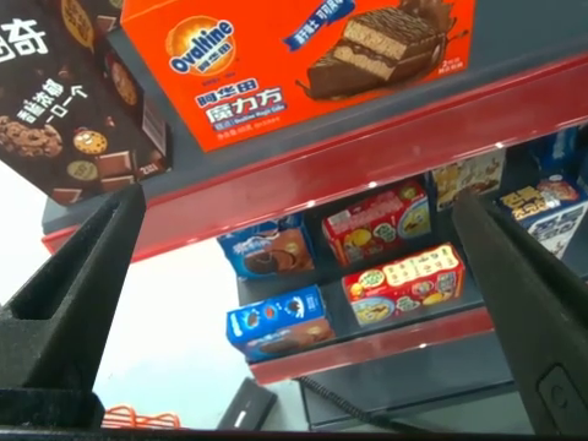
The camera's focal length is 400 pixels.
- What's the range from the camera to the orange box @ [304, 61]?
- 0.205 meters
- Camera-to-pixel [4, 142] range?
- 0.201 meters
- Give me the depth of the brown cookie box @ [22, 98].
- 0.183 meters
